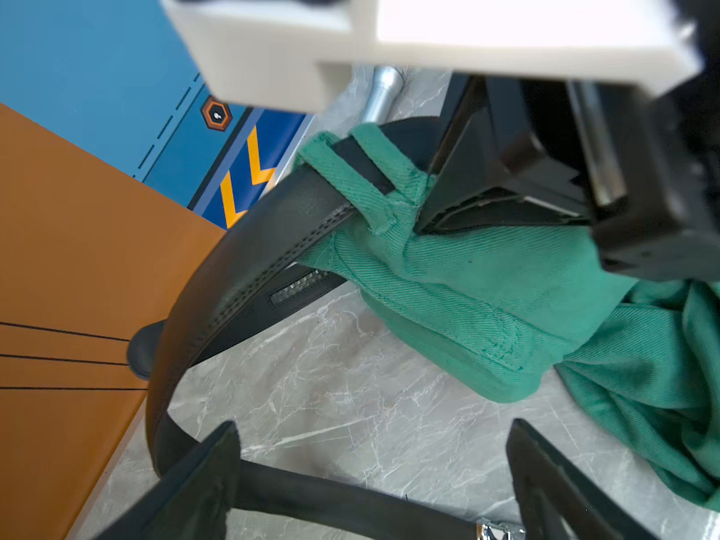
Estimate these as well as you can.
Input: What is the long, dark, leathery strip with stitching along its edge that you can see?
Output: It is a belt.
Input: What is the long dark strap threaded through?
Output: It is threaded through the loops on the green fabric.
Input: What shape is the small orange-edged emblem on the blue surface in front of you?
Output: It is a hexagon.
Input: Range to pixel column 440, row 299 (mm)?
Output: 176 millimeters
Input: What's the distance to pixel column 664, row 490 from the camera position (mm)?
Output: 216 millimeters
Input: Camera-wise, pixel column 498, row 475 or pixel column 660, row 314, which is closer?
Output: pixel column 660, row 314
Input: What's the distance to the black belt at column 242, row 262 from the camera position (mm)?
Output: 134 millimeters
